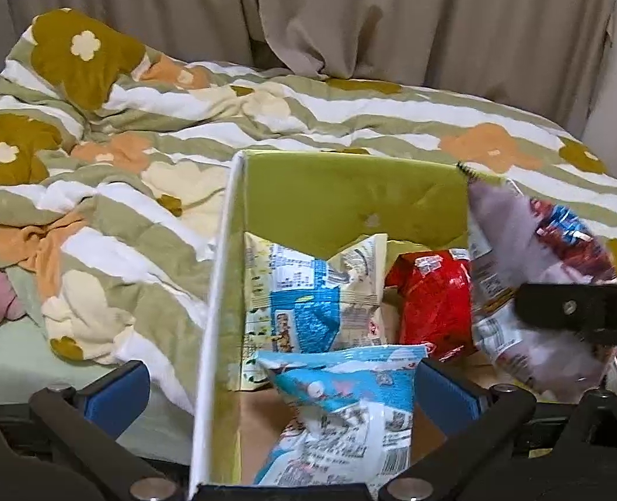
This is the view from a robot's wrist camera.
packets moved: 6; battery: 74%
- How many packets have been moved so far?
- 6 packets have been moved so far.
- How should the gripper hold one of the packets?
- Gently, without crushing it.
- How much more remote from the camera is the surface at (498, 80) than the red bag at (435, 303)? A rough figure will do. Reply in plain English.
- Along the depth axis, the surface at (498, 80) lies beyond the red bag at (435, 303) by 102 cm.
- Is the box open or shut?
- The box is open at the top.
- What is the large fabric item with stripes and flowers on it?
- It is a quilt or bed cover.
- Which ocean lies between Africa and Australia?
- The Indian Ocean lies between Africa and Australia.
